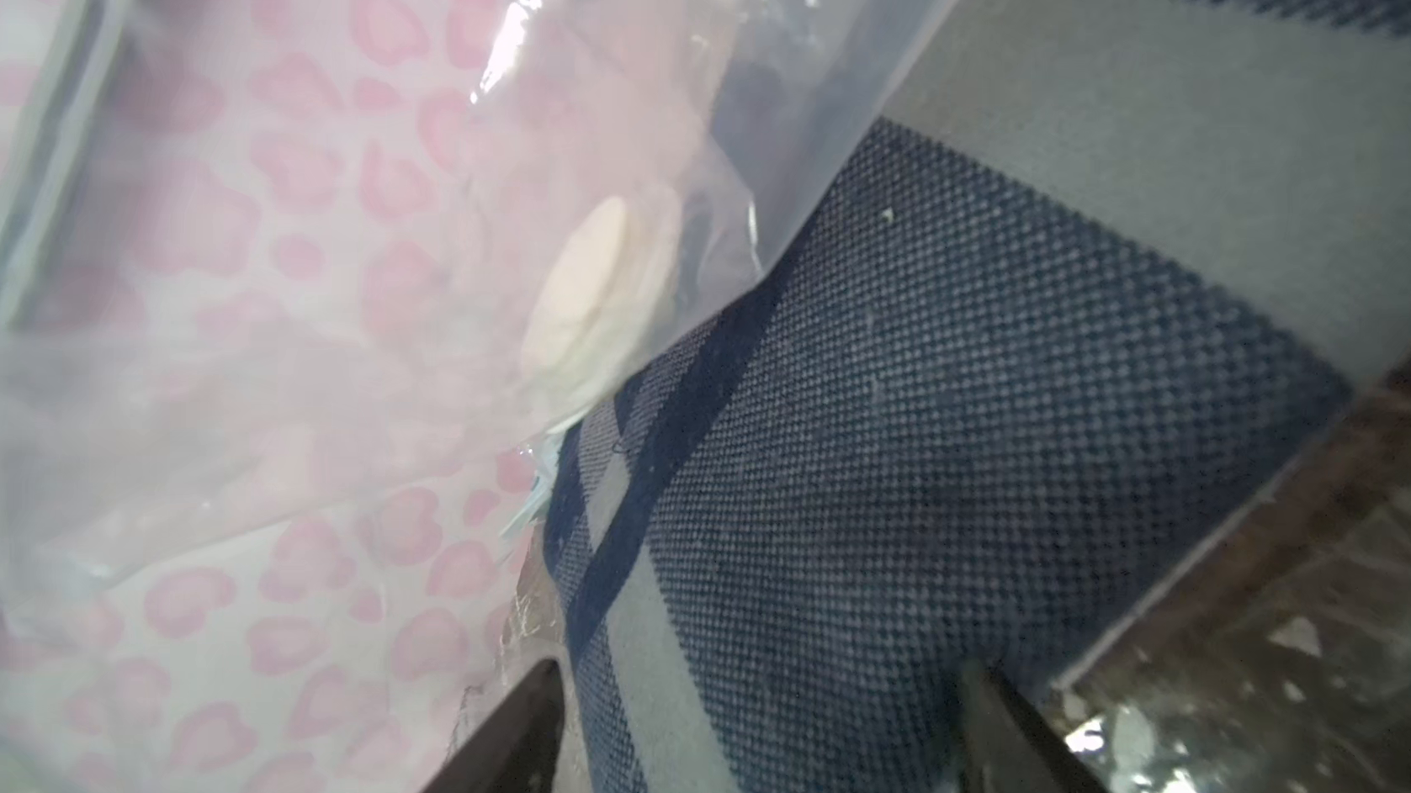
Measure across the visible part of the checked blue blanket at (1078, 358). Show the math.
Real span ≈ 8.8 cm
Edges: (863, 137), (1231, 514)
Apparent span = √((1231 − 863)² + (514 − 137)²) = 527 px
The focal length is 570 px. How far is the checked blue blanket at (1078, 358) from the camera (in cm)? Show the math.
Distance = focal length × real span / apparent span = 570 × 8.8 / 527 = 9.5 cm
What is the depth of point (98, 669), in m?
0.457
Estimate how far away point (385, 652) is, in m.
0.557
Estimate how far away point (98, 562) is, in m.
0.451
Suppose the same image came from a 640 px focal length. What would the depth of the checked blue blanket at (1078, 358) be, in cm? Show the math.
Distance = focal length × real span / apparent span = 640 × 8.8 / 527 = 10.7 cm
